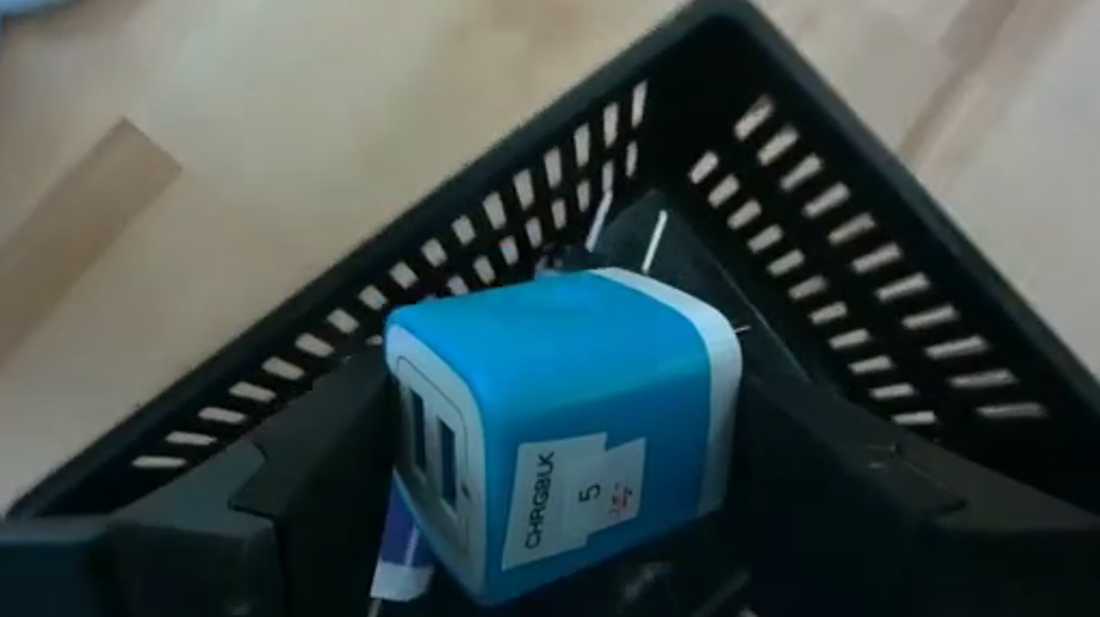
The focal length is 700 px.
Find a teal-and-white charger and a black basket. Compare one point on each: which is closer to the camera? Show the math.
Teal-and-white charger: pixel (548, 428), depth ≈ 7.8 cm
Black basket: pixel (831, 266), depth ≈ 13.8 cm
Compare the depths: 7.8 < 13.8
Closer to the camera: teal-and-white charger
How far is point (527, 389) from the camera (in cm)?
7.7
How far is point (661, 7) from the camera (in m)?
0.180
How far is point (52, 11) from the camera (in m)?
0.184
